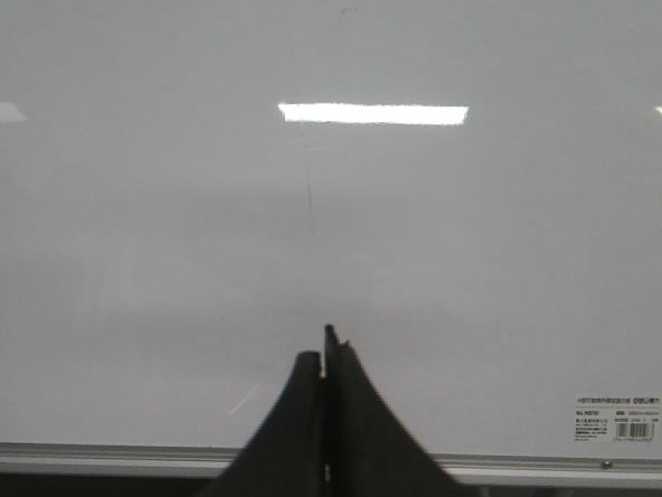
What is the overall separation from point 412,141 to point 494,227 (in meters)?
0.067

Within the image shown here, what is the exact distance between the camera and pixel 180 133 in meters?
0.296

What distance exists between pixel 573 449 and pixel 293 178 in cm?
23.3

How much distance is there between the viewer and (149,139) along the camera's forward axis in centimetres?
29.7

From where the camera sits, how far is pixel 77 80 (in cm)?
29.3

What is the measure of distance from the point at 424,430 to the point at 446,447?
0.019 metres

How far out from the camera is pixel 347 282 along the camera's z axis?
0.314 meters

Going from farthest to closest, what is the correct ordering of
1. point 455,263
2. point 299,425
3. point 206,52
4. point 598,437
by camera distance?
point 598,437 > point 455,263 > point 206,52 > point 299,425

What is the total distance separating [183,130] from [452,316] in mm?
182

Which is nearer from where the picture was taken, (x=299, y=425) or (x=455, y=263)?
(x=299, y=425)

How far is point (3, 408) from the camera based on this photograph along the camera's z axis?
33.3cm

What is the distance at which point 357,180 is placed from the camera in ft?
0.983

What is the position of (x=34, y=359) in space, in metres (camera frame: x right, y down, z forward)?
(-0.174, 0.065, 0.322)

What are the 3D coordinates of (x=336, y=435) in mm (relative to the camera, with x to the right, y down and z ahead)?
(1, 30, 89)

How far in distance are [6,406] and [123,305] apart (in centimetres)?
10.1

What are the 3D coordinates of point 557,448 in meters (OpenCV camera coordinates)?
(0.136, 0.120, 0.339)

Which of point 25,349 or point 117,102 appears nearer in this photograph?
point 117,102

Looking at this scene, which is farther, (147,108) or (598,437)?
(598,437)

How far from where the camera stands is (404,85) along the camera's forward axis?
0.289 m

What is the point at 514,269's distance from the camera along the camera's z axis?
0.314 m

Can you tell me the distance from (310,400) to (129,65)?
25.6 cm

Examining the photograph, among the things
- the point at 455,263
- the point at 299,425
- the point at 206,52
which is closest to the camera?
the point at 299,425

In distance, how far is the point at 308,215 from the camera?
0.305m
